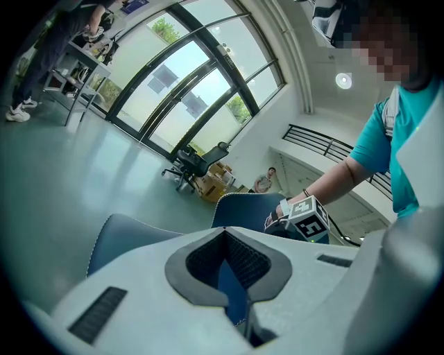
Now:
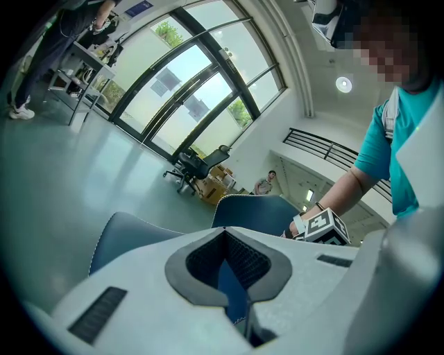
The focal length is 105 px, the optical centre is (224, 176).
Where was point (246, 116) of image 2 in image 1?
[245, 112]
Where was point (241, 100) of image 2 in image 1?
[239, 96]
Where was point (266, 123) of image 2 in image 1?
[265, 120]
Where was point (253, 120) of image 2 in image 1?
[252, 116]
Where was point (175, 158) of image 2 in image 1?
[174, 156]
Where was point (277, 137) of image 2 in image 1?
[277, 133]
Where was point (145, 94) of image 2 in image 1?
[142, 92]
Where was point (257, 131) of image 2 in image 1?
[256, 127]
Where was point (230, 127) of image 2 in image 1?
[229, 123]
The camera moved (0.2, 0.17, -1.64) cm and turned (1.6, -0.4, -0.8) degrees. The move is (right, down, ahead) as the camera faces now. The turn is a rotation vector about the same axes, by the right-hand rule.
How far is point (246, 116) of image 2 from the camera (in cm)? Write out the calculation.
In image 1: (245, 112)
Lens distortion: too large to triangulate
Estimated depth ≈ 277.6 cm
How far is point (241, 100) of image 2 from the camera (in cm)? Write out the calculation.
In image 1: (239, 96)
Lens distortion: too large to triangulate
Estimated depth ≈ 244.7 cm
